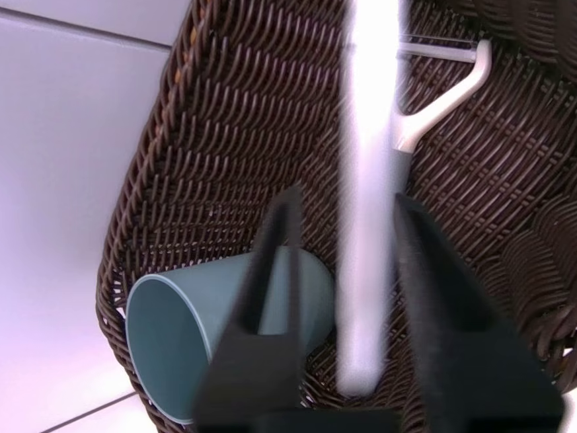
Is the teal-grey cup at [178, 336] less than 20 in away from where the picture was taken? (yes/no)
yes

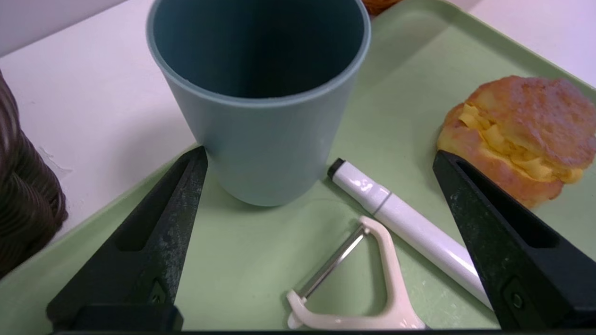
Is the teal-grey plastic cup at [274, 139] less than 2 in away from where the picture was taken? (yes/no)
no

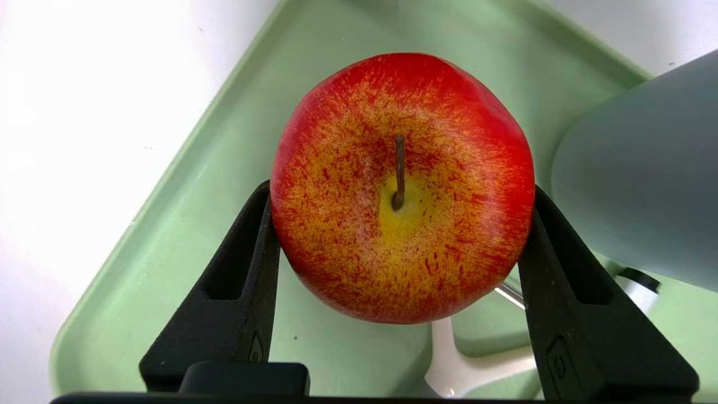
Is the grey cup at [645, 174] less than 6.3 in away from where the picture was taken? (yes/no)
yes

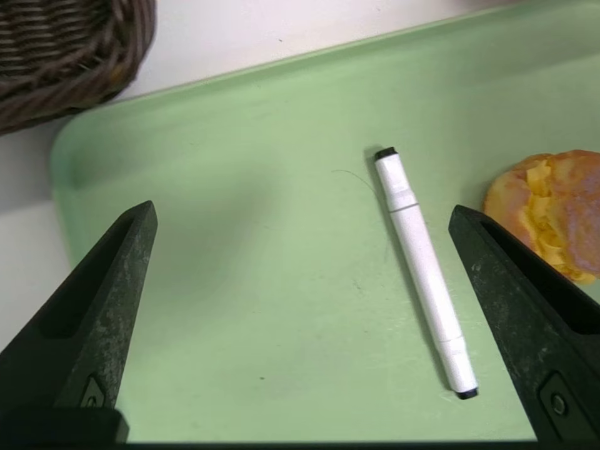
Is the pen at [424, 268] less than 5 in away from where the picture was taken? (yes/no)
no

